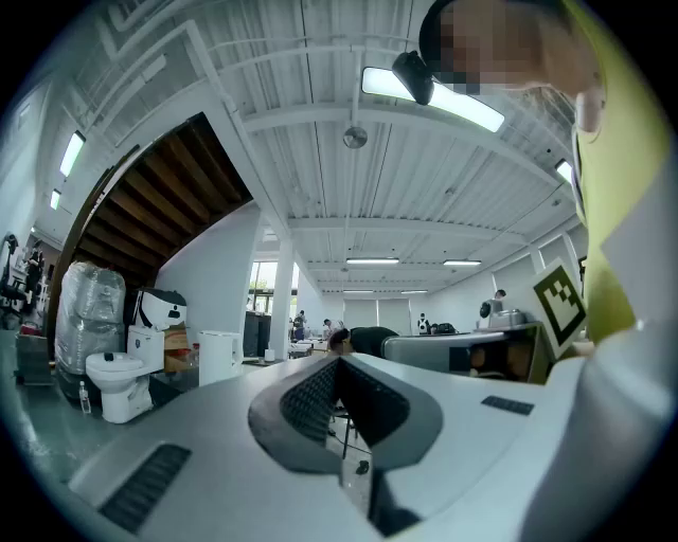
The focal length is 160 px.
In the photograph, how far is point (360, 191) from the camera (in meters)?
2.14

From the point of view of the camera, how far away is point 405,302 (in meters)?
5.79

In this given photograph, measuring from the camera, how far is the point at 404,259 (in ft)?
13.91

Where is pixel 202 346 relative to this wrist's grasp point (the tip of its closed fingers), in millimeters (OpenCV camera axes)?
(-577, 259, 411)

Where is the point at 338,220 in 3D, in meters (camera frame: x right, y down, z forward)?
(0.010, -0.898, 2.666)

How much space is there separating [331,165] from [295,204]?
3.023 feet

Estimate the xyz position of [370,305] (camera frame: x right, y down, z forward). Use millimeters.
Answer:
(1212, 1221, 5865)

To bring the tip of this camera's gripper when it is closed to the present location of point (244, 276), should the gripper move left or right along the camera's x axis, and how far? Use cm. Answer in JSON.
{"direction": "left", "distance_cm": 111.9}

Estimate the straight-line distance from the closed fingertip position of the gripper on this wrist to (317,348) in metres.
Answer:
3.13

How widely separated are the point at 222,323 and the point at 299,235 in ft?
7.30

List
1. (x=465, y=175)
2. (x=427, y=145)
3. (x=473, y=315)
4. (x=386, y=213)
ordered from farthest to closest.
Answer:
(x=473, y=315)
(x=386, y=213)
(x=465, y=175)
(x=427, y=145)

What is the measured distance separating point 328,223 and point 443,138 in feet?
6.62

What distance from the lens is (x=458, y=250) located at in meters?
3.55

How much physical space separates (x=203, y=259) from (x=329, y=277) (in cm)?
375.9

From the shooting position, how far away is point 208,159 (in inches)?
48.52

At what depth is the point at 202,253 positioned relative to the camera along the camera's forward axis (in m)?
1.85

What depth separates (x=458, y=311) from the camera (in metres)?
4.83

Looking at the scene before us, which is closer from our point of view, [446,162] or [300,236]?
[446,162]

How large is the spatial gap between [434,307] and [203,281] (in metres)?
7.06

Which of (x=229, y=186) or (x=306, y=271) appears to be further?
(x=306, y=271)

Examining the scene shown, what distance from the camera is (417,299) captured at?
5616 mm

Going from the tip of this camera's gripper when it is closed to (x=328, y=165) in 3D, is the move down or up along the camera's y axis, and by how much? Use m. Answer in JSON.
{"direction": "up", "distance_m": 1.369}

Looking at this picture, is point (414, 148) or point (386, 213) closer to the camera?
point (414, 148)

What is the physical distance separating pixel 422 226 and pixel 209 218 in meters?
3.42

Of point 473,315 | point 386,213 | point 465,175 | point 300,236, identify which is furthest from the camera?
point 473,315

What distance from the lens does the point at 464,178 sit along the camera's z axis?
1.68 meters

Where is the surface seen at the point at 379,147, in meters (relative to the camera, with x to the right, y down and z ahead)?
(0.467, -1.402, 1.489)
